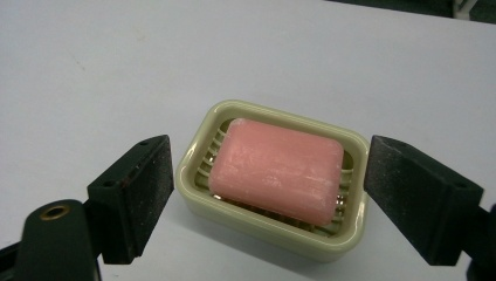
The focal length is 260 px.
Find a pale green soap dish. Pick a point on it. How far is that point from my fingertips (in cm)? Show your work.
Where the fingertips would meet: pixel (267, 155), depth ~ 11.2 cm
Pale green soap dish: pixel (319, 242), depth ~ 14.2 cm
Forward = object depth - fingertip depth = 14.2 - 11.2 = 3.0 cm
Right of the fingertips ~ 3.2 cm
Down from the fingertips ~ 5.1 cm
Total distance = sqrt(forward**2 + right**2 + down**2) = sqrt(3.0**2 + 3.2**2 + 5.1**2) = 6.7 cm
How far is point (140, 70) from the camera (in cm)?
26.3
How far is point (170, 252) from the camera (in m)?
0.174
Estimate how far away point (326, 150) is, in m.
0.155
